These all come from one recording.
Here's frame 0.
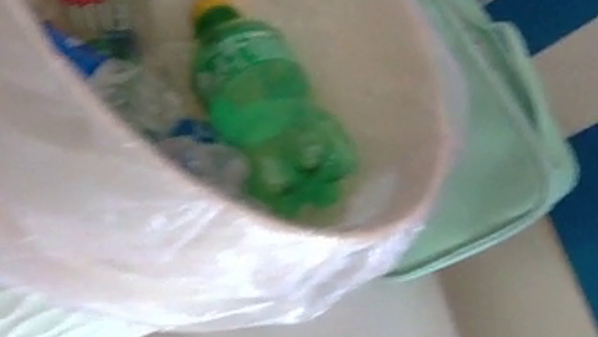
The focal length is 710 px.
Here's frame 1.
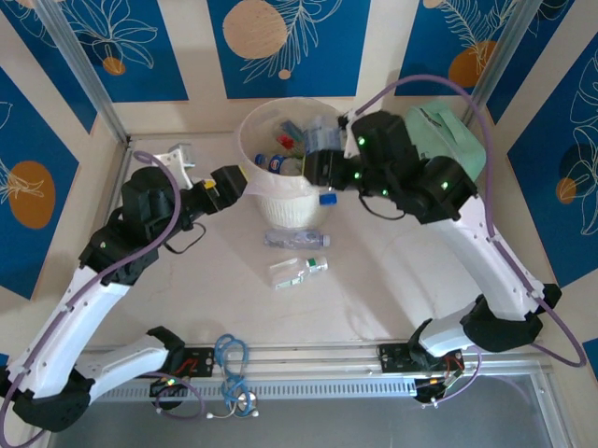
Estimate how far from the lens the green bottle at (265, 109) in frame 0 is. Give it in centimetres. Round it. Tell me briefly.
Its depth is about 37 cm.
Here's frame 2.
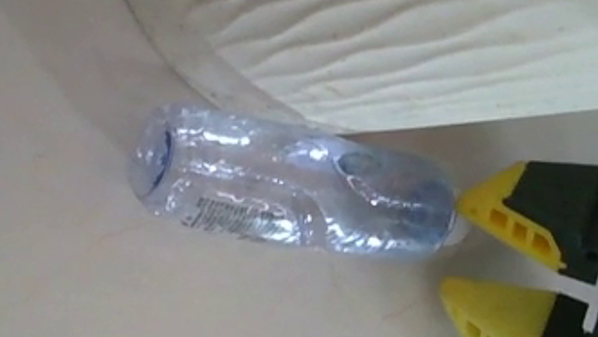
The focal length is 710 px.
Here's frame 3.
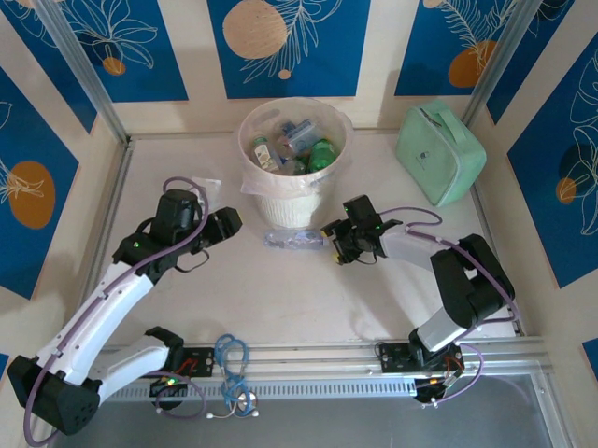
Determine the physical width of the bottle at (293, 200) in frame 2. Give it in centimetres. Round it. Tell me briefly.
It measures about 5 cm.
